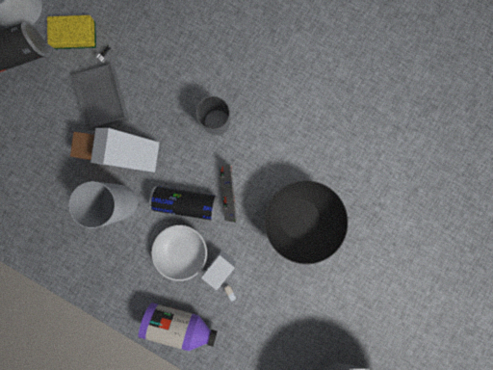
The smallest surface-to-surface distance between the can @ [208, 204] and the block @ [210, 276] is 7 centimeters.
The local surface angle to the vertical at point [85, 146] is 90 degrees.
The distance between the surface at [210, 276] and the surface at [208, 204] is 14 centimeters.
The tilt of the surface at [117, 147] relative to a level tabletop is 59 degrees.
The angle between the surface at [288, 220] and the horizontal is 0 degrees.
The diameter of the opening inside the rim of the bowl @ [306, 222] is 16 centimeters.
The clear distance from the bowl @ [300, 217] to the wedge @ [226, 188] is 6 centimeters.
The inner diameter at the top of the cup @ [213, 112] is 6 centimeters.
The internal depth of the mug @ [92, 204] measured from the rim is 11 centimeters.
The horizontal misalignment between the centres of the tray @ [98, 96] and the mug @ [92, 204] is 23 centimeters.
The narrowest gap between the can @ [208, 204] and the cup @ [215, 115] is 13 centimeters.
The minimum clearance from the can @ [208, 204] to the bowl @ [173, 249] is 2 centimeters.
